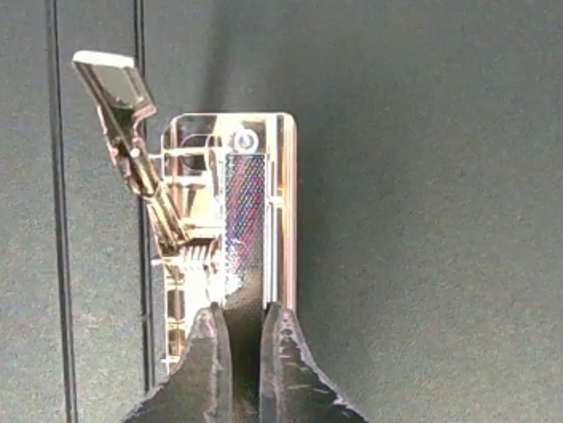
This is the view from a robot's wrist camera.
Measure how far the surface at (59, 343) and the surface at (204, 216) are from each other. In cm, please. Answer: I'd say 6.9 centimetres.
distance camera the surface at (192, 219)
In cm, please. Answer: Estimated at 14.2 centimetres.
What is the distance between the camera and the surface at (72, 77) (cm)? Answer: I'd estimate 16.8 centimetres.
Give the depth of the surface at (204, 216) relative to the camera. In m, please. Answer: 0.141 metres or so.
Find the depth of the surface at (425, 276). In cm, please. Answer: Roughly 17.7 centimetres.
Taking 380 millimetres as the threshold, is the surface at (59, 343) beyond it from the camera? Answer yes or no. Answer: No
